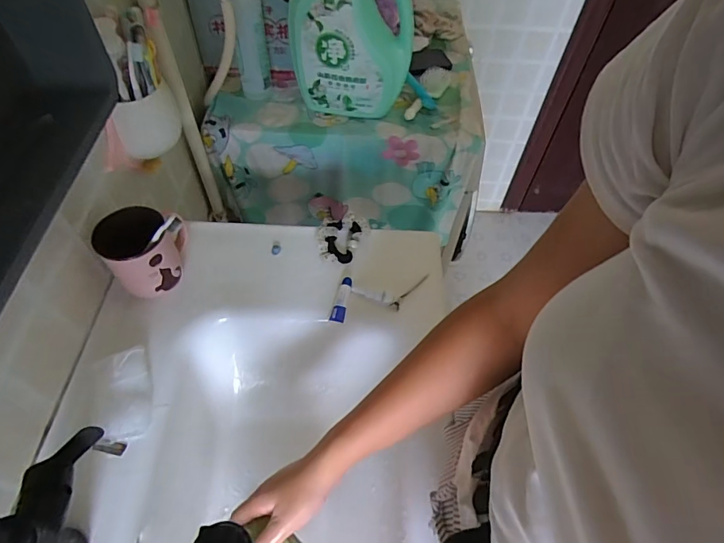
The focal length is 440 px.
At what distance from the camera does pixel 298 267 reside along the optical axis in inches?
26.17

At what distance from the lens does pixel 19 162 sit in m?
0.449

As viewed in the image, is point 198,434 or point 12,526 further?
point 198,434

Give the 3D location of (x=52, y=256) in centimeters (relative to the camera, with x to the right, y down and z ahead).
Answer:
(-35.9, -1.7, 51.6)

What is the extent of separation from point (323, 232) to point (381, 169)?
312 mm

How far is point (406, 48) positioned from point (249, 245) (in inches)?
19.58

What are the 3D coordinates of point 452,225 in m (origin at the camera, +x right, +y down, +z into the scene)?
(0.220, -0.110, 1.074)

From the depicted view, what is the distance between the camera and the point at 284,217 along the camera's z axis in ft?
3.412

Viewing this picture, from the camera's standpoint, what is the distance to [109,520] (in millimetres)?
472

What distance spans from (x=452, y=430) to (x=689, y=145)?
33.5 centimetres

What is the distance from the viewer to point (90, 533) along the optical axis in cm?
46.1

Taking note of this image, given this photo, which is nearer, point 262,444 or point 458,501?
point 458,501

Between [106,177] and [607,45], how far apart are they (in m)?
1.395

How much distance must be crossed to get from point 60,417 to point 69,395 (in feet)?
0.087

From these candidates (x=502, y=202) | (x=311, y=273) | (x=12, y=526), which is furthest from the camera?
(x=502, y=202)

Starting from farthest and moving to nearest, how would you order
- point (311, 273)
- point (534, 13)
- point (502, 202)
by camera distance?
point (502, 202) > point (534, 13) > point (311, 273)

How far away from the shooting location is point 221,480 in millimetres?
591

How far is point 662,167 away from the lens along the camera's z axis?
0.649ft

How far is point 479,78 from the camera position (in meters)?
1.404

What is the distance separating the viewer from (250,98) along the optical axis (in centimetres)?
94.3

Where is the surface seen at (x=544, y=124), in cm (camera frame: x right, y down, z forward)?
(63.4, -51.0, 153.9)

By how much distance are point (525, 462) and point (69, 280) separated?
0.542m

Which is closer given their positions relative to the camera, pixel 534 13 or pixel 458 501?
pixel 458 501
